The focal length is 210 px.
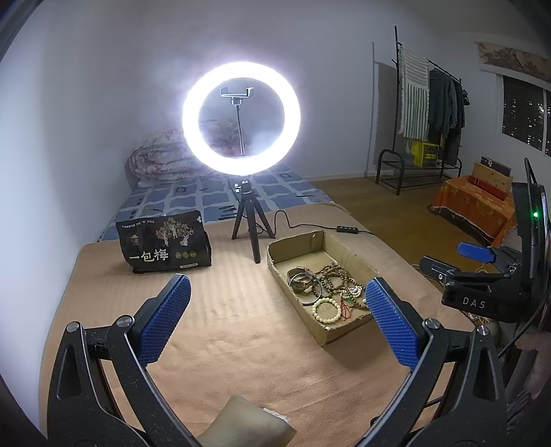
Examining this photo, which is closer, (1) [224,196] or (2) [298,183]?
(1) [224,196]

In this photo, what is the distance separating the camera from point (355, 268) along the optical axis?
0.452 m

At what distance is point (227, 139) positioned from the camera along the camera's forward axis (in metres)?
1.133

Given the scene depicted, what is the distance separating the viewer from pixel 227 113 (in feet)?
4.754

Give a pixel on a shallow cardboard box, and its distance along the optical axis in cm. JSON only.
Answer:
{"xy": [348, 251], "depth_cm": 47.2}

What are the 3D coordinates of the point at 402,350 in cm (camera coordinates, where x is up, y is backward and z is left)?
(-5.8, -6.6, -5.4)

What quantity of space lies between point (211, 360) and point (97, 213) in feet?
2.552

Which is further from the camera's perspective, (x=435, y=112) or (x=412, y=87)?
(x=435, y=112)

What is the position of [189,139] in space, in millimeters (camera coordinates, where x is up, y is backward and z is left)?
(172, -420, 191)

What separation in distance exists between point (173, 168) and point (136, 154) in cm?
24.2

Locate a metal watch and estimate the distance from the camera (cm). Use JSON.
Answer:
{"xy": [300, 284], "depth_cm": 42.4}

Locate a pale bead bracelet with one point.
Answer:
(326, 309)

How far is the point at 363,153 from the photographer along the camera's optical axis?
208.5 centimetres

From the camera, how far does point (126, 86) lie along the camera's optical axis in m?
0.881

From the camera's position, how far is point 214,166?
1.518ft

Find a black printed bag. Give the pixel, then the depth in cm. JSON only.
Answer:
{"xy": [164, 246], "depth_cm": 47.2}

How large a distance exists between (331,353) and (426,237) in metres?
1.230

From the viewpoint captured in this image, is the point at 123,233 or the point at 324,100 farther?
the point at 324,100

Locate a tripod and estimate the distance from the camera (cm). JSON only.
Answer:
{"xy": [251, 221], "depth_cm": 53.1}

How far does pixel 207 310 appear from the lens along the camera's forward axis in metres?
0.391

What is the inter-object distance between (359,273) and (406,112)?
6.165 feet

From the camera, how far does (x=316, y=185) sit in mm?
1969
